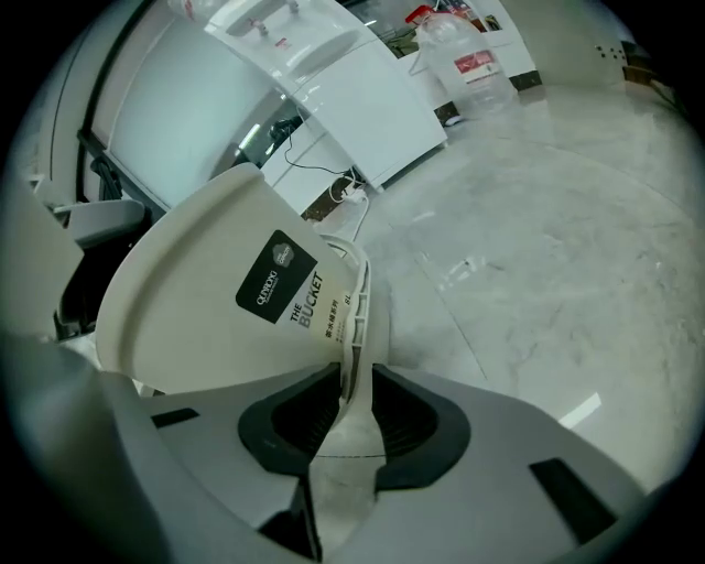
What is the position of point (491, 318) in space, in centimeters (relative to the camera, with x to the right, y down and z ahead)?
(14.3, 3.7, 14.5)

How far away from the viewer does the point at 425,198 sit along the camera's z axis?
1.098 feet

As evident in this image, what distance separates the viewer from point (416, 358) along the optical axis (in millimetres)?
177

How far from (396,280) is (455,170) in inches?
12.72

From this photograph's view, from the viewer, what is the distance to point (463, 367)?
0.14 meters

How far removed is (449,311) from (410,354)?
0.07m

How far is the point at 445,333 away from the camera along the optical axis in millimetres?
172

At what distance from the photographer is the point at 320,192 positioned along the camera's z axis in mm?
737

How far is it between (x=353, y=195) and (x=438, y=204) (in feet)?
1.34

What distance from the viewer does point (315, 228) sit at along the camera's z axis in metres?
0.82

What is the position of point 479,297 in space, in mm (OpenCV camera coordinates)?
(142, 17, 165)

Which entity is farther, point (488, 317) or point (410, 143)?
point (410, 143)

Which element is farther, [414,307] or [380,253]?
[380,253]

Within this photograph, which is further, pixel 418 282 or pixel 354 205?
pixel 354 205

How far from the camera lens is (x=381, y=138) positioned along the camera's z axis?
393mm

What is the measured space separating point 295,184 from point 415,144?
0.56m

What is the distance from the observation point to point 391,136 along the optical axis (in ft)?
1.28

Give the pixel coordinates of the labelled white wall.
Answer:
(197, 321)
